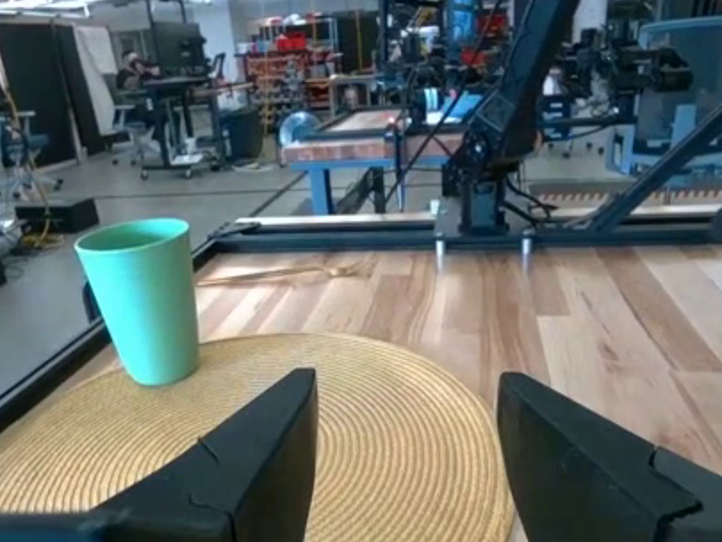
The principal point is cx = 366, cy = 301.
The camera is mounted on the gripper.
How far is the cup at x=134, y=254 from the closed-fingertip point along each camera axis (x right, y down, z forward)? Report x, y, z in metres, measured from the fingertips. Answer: (-0.177, -0.053, 0.306)
